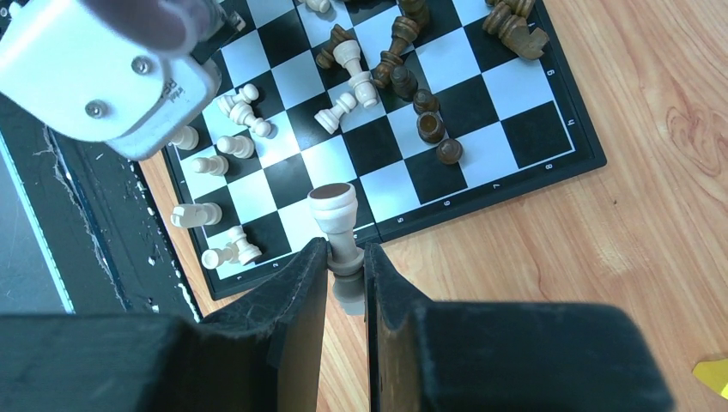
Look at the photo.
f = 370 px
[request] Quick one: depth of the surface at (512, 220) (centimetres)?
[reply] Estimated at 24.0 centimetres.
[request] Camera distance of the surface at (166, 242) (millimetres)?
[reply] Approximately 311 millimetres.
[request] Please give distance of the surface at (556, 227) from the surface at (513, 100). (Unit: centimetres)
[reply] Estimated: 8.4 centimetres.
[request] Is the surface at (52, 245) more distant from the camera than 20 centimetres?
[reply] yes
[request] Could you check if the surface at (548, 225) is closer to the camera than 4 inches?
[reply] no
